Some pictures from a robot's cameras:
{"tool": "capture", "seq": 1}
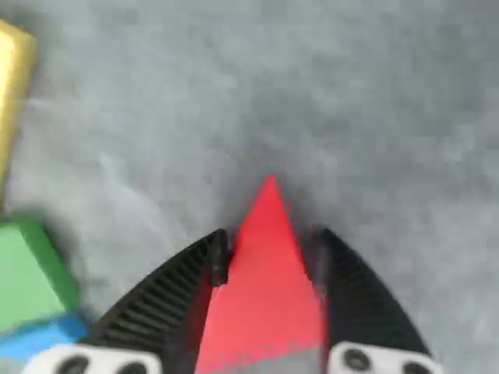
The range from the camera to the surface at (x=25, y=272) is 11.9 cm.
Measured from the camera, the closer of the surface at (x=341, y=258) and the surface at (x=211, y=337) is the surface at (x=341, y=258).
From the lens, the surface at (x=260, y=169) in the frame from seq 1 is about 11.2 cm away.
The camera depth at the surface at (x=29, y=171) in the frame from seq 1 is 11.4 cm.
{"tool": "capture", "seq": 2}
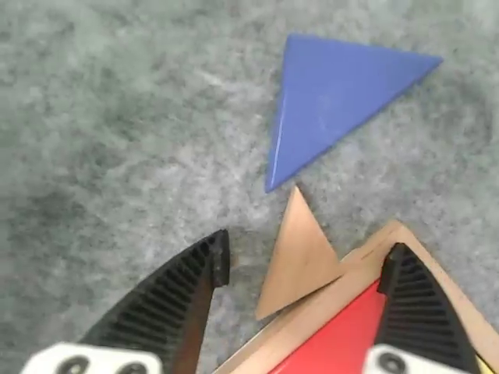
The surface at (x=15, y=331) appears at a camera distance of 11.9 cm.
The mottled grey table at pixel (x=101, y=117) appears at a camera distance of 10.6 cm.
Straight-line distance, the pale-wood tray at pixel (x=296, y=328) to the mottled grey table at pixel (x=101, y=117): 9.0 cm.
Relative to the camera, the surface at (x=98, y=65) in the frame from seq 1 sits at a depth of 9.9 cm.
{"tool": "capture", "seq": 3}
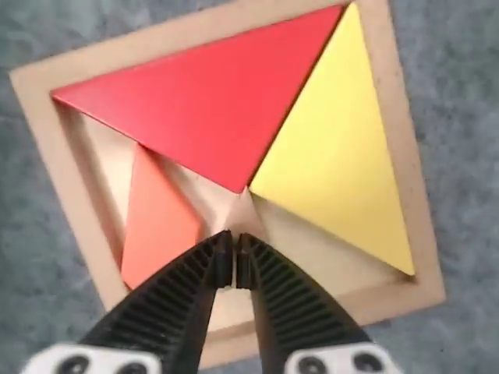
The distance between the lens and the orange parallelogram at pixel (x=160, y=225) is 12.7 cm.
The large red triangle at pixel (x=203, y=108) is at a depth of 12.0 cm.
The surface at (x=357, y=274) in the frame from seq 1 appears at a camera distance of 10.2 cm.
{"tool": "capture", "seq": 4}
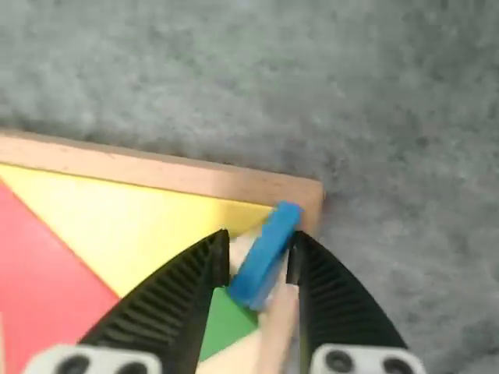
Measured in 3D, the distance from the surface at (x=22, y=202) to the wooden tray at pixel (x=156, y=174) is 4.8 cm.
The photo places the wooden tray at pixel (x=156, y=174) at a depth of 11.7 cm.
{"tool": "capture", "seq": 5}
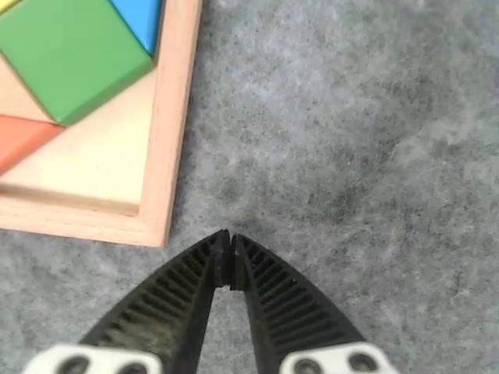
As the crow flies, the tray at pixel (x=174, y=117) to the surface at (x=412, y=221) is 9.5 cm.
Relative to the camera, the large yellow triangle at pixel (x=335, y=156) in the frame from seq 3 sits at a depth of 12.5 cm.
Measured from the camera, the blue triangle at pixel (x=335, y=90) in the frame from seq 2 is 10.2 cm away.
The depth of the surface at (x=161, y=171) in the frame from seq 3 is 12.5 cm.
